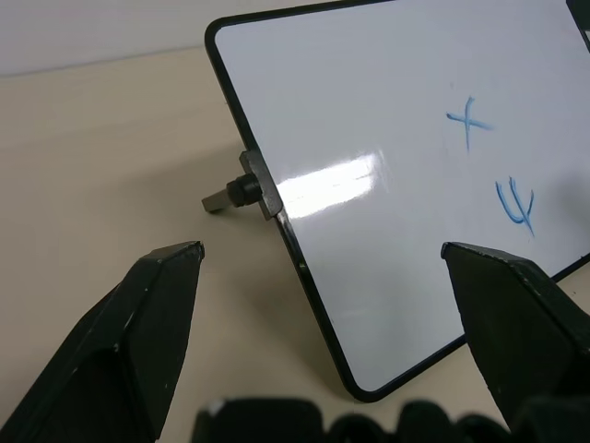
The camera sees the knob at (242, 190) at a depth of 16.0 cm.
Of point (319, 227) and point (577, 249), the more remote from the camera is point (577, 249).
In the real scene, point (381, 203) and the knob at (242, 190) are separated by 7.0 cm, point to point.
